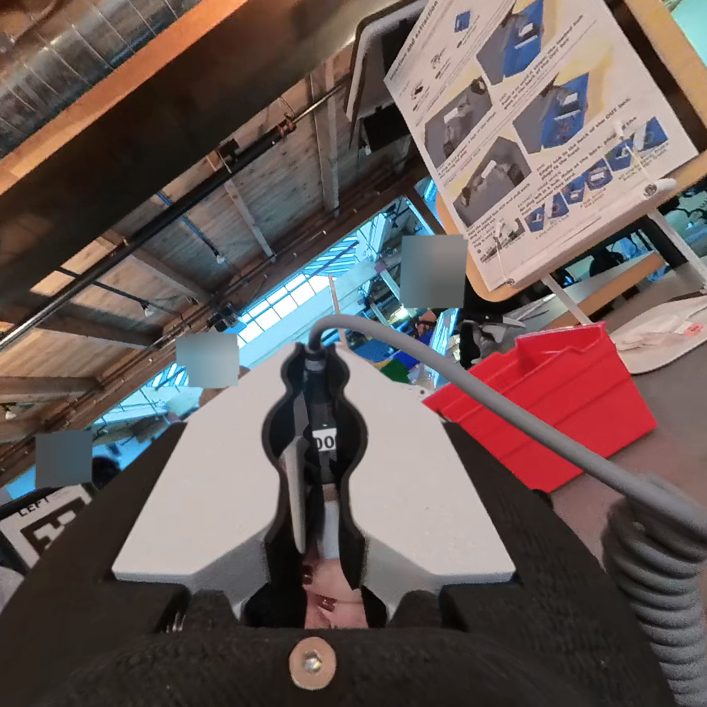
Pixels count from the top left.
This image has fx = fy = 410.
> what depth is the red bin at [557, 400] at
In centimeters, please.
36.3
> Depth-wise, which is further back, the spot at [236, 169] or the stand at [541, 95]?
spot at [236, 169]
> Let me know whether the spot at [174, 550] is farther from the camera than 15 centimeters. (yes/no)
No
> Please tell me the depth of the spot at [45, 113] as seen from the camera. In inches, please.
69.7
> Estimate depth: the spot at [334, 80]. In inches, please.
155.0
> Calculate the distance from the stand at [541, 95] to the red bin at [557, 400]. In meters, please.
0.438
